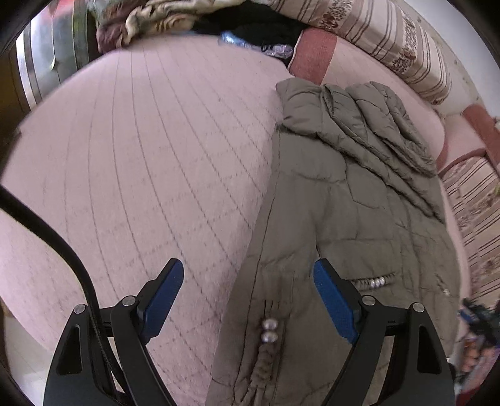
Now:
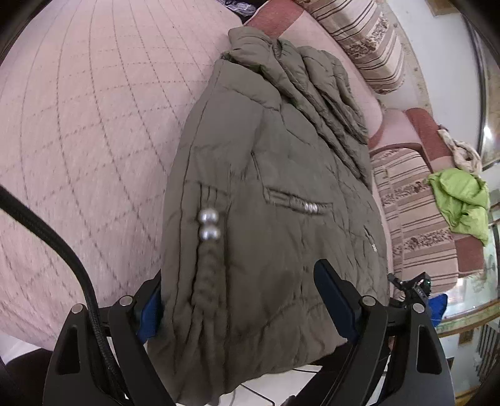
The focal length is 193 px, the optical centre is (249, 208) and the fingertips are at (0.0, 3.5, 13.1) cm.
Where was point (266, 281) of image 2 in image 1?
[313, 367]
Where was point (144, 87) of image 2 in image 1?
[208, 190]
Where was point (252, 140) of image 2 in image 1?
[317, 234]
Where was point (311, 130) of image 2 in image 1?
[379, 188]
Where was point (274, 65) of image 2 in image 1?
[330, 127]
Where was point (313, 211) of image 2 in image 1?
[380, 285]
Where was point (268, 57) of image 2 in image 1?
[321, 119]
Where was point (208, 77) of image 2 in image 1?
[269, 159]
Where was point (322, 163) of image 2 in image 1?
[392, 223]
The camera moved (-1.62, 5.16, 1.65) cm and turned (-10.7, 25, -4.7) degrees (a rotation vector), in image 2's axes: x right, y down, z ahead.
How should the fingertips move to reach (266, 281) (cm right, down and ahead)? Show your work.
In image 1: (313, 367)
Lens distortion: too large to triangulate
Depth: about 11.6 cm
Right of the camera: about 1.1 cm
Down from the camera: about 4.6 cm
Offset = (right, down, depth) - fingertips = (1.1, 4.6, 11.6) - (0.0, 3.5, 13.1) = (1.1, 1.1, -1.5) cm
Between the fingers? yes
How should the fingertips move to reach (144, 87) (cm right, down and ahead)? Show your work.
In image 1: (208, 190)
Lens distortion: too large to triangulate
Depth: about 12.4 cm
Right of the camera: about -9.0 cm
Down from the camera: about -10.6 cm
Offset = (right, down, depth) - fingertips = (-9.0, -10.6, 12.4) - (0.0, 3.5, 13.1) = (-9.0, -14.1, -0.7) cm
Between the fingers? no
